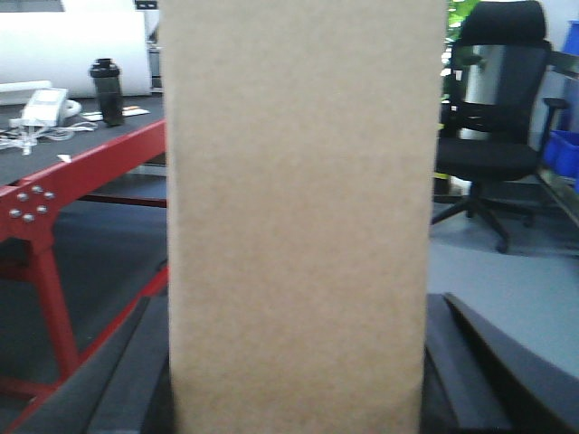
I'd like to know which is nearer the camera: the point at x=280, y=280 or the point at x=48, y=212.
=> the point at x=280, y=280
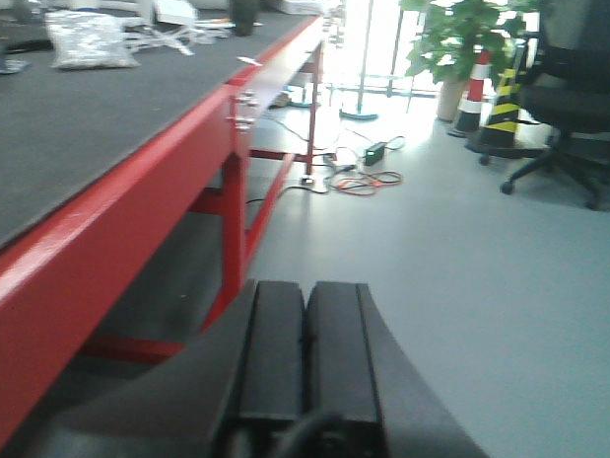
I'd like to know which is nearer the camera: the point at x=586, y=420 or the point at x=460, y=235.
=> the point at x=586, y=420
